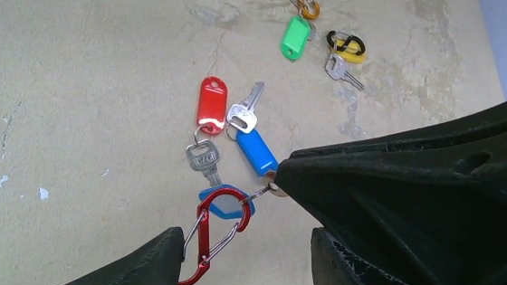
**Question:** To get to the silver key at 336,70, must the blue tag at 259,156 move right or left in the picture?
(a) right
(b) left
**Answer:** a

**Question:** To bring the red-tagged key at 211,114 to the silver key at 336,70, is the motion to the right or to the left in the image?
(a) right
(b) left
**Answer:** a

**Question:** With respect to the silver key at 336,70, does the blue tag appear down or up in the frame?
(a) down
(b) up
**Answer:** a

